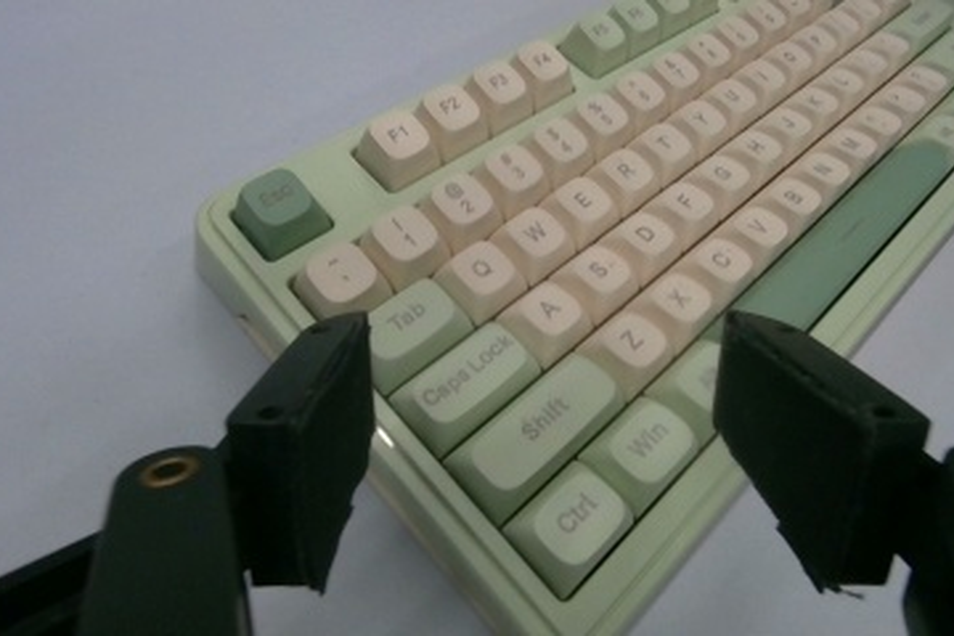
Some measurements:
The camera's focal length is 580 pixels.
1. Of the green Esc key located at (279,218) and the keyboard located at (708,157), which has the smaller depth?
green Esc key
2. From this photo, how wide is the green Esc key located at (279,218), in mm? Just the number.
19
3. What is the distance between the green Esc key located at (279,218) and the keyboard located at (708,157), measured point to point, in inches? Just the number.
5.2
